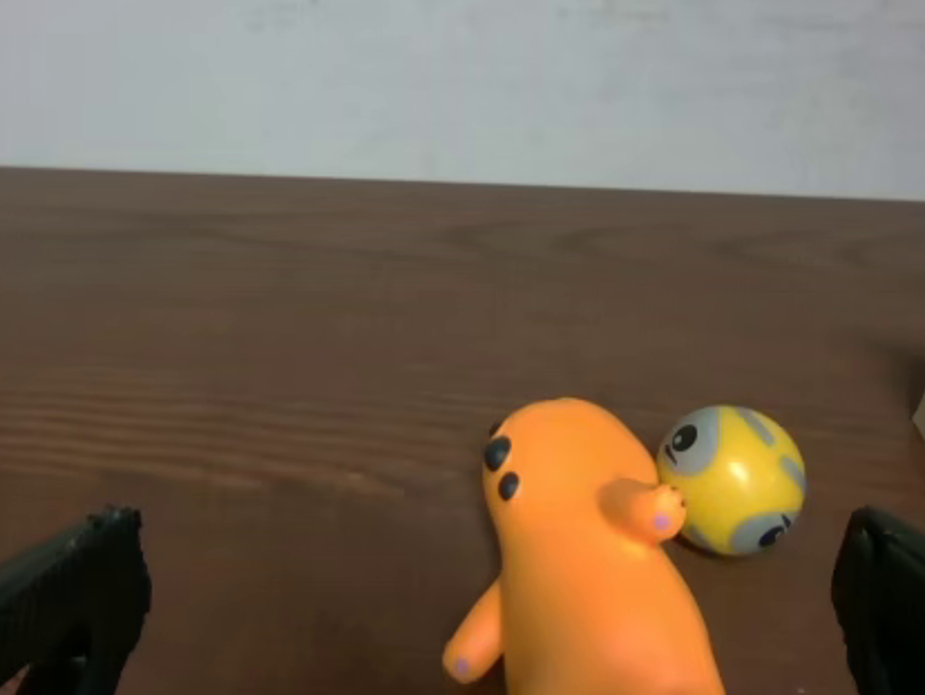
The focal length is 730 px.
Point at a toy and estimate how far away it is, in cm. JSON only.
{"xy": [731, 461], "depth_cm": 28.0}
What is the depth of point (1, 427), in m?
0.34
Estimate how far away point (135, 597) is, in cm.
9.4
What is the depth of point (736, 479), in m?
0.28
